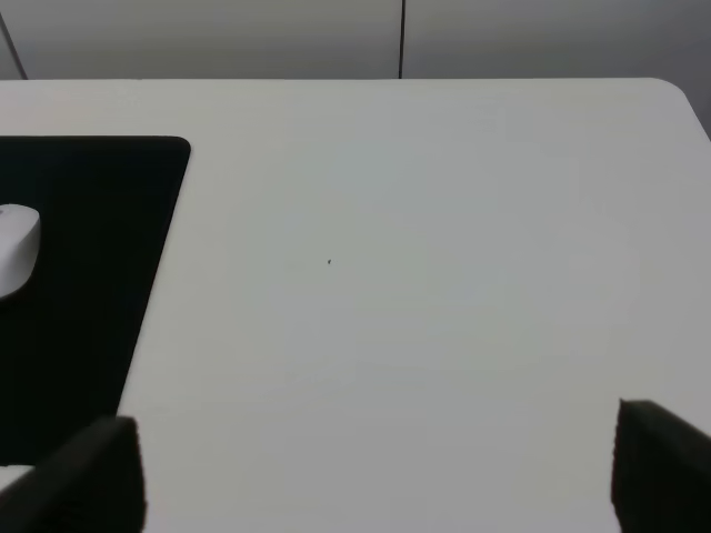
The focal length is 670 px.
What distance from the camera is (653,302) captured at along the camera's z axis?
47.3 centimetres

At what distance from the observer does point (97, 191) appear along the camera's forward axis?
1.791ft

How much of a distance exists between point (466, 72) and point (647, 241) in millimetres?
313

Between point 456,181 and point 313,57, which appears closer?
point 456,181

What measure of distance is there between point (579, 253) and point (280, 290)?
0.726 feet

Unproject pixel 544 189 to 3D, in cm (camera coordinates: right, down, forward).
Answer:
(15.1, -6.3, 54.9)

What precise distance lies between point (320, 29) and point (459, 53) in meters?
0.149

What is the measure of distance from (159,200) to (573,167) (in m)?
0.340

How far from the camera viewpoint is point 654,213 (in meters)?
0.530

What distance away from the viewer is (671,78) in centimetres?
74.0

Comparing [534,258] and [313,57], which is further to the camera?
[313,57]

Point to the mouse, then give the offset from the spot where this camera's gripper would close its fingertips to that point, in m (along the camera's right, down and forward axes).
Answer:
[17,250], offset (-0.239, -0.042, 0.355)

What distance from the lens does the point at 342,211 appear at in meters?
0.533

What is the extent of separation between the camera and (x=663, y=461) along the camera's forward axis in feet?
0.334

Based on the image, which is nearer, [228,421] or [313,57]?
[228,421]

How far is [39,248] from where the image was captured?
50.6cm

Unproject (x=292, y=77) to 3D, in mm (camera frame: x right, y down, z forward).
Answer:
(-72, -211, 751)

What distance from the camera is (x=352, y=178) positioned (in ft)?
1.831
